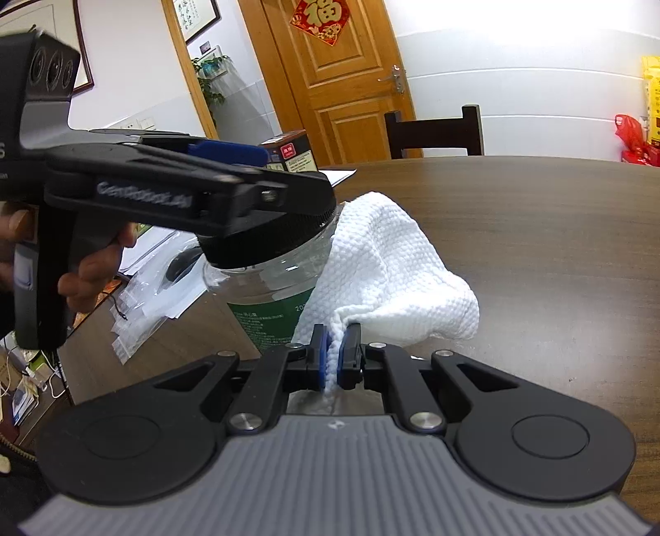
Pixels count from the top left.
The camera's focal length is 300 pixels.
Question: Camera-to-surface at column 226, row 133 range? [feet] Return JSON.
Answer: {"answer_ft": 9.0}

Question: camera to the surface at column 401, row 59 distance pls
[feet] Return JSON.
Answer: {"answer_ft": 5.2}

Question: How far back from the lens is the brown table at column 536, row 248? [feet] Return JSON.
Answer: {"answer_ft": 1.0}

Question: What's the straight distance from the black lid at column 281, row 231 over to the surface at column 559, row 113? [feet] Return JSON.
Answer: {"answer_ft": 6.5}

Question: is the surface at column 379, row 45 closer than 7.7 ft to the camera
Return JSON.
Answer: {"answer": true}

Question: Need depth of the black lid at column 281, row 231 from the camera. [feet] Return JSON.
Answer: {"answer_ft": 0.5}

